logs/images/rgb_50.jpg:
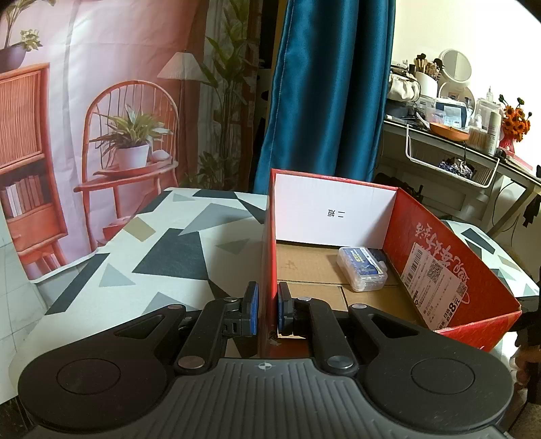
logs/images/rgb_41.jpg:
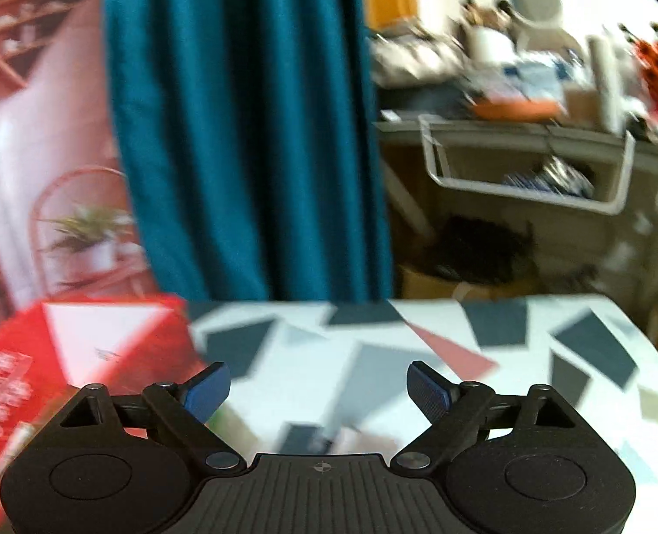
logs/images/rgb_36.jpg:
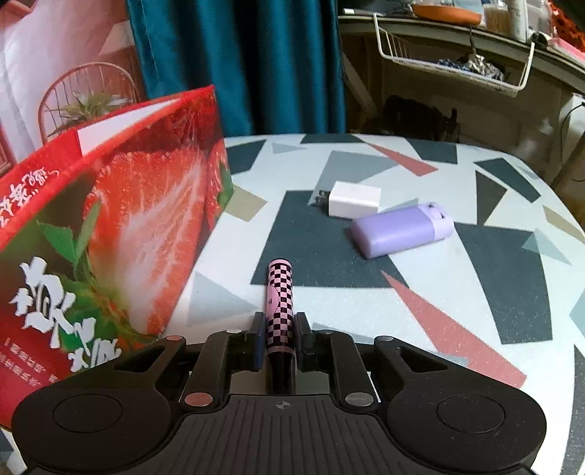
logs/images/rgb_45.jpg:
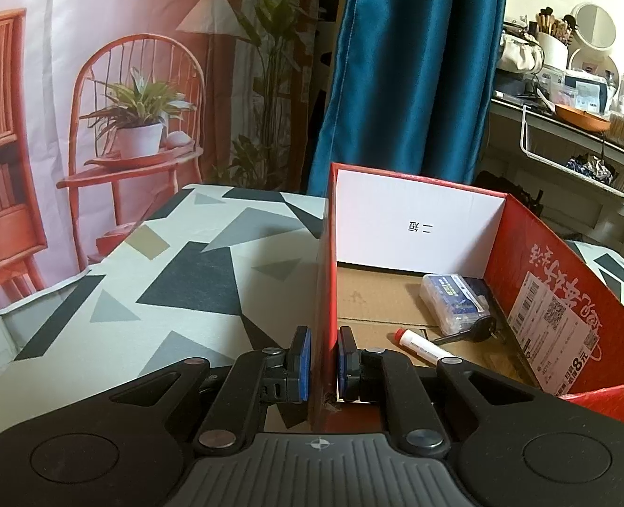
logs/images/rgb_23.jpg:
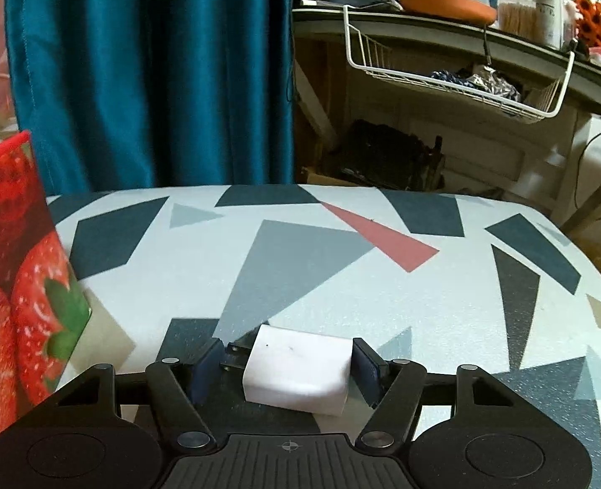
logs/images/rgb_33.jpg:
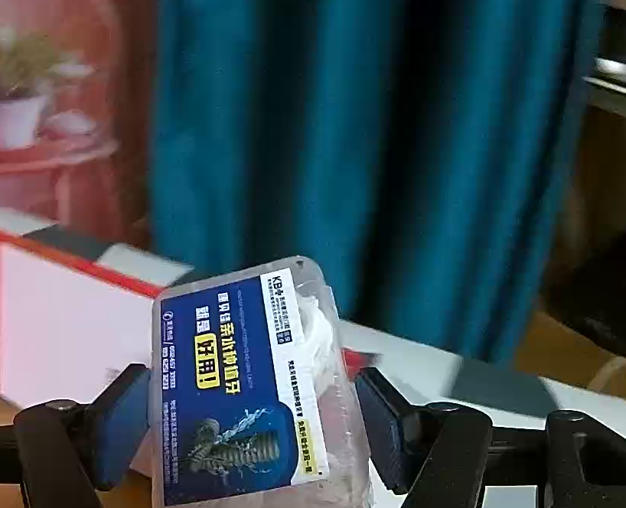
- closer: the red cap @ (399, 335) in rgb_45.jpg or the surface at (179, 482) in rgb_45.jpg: the surface at (179, 482) in rgb_45.jpg
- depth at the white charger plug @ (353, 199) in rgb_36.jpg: 24.3 centimeters
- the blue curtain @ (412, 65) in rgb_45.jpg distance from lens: 50.8 centimeters
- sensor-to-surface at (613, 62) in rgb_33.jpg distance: 54.7 centimeters
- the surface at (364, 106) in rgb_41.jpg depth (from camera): 52.9 centimeters
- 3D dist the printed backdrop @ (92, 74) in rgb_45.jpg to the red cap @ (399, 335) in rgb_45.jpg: 85.4 centimeters
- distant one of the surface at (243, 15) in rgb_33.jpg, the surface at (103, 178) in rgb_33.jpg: the surface at (103, 178) in rgb_33.jpg
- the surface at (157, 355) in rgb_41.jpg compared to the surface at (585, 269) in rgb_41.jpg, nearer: the surface at (157, 355) in rgb_41.jpg
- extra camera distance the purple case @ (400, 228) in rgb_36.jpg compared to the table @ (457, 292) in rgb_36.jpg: 3.0 centimeters
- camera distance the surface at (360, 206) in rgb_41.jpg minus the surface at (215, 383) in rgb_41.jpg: 47.0 centimeters
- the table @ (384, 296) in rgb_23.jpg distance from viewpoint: 21.0 centimeters
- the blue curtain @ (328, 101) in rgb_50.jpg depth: 52.5 centimeters
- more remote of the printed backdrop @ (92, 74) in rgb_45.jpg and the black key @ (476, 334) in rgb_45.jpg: the printed backdrop
